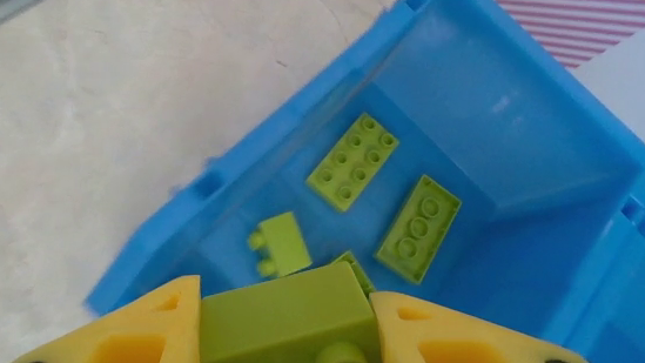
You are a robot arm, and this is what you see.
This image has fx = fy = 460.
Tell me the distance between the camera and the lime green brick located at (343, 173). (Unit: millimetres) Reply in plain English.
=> The lime green brick located at (343, 173) sits 295 millimeters from the camera.
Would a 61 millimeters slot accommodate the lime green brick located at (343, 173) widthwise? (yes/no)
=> Yes.
